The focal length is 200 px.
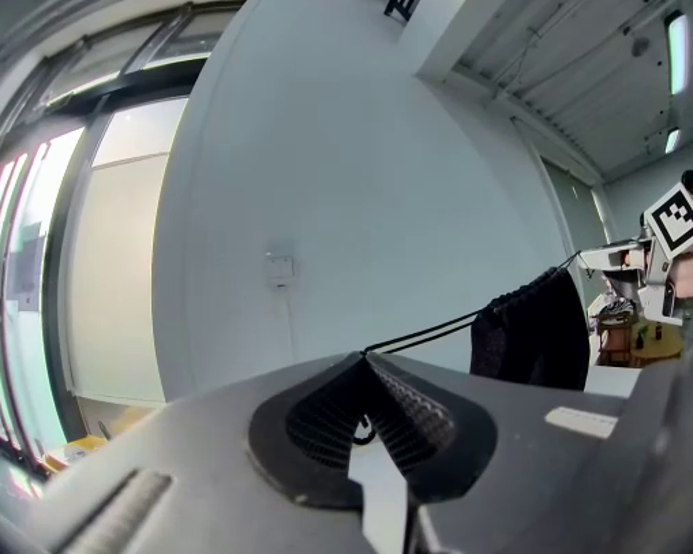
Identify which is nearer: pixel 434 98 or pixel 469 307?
pixel 469 307

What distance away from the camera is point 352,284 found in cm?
63.3

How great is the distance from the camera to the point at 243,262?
561 mm

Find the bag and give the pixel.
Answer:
[529, 329]

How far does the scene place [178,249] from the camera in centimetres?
50.9

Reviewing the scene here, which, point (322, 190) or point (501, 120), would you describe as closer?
point (322, 190)

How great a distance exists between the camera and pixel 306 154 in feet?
2.116

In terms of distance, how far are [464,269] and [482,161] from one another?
692 mm

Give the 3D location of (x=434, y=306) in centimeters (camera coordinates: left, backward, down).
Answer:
(-31.1, -69.4, 11.0)

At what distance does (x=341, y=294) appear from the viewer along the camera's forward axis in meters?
0.621

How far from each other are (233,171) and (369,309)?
2.057ft

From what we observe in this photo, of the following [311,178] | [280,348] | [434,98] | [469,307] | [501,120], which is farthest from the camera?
[501,120]

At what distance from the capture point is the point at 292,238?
1.982 feet

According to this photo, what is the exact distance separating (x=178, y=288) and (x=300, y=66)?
1.103 meters

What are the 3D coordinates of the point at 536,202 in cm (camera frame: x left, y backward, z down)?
(-131.0, -101.7, -47.6)

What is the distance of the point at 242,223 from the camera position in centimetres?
57.0

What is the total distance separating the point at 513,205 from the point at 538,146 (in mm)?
1630

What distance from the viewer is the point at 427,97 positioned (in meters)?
0.867
